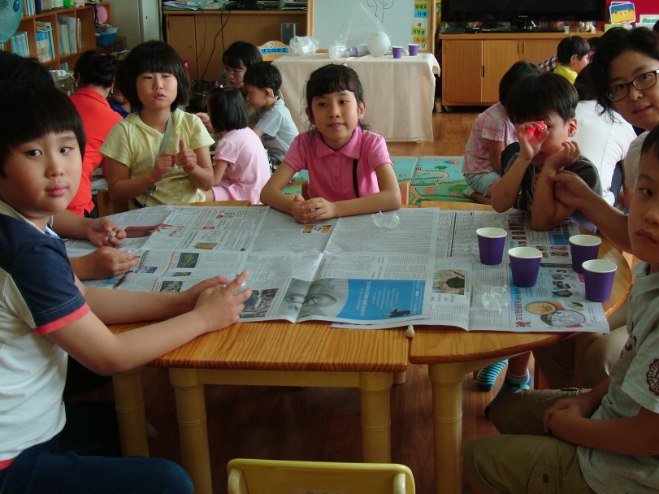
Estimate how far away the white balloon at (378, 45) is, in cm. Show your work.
Opposite edges: (378, 31), (378, 56)
True size ≈ 18.4 cm
Size in pixels = 56 - 31 = 25 px
Focal length ≈ 720 px
Distance = focal length * true size / size in pixels = 720 * 18.4 / 25 = 529.9 cm
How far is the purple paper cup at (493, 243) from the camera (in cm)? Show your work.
Opposite edges: (491, 227), (491, 264)
True size ≈ 8.1 cm
Size in pixels = 264 - 227 = 37 px
Distance = focal length * true size / size in pixels = 720 * 8.1 / 37 = 157.6 cm
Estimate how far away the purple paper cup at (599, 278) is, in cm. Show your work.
Opposite edges: (599, 259), (599, 302)
True size ≈ 8.1 cm
Size in pixels = 302 - 259 = 43 px
Distance = focal length * true size / size in pixels = 720 * 8.1 / 43 = 135.6 cm
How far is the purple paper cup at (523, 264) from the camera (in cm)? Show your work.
Opposite edges: (525, 246), (525, 287)
True size ≈ 8.1 cm
Size in pixels = 287 - 246 = 41 px
Distance = focal length * true size / size in pixels = 720 * 8.1 / 41 = 142.2 cm
